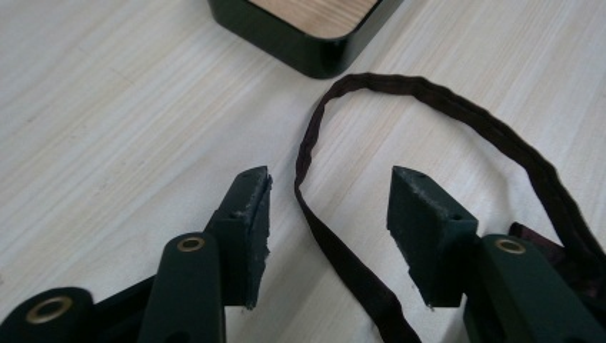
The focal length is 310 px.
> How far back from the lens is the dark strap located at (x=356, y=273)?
about 135mm
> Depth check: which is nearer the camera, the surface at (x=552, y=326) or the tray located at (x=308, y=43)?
the surface at (x=552, y=326)
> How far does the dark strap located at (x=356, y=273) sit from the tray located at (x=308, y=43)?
about 111mm
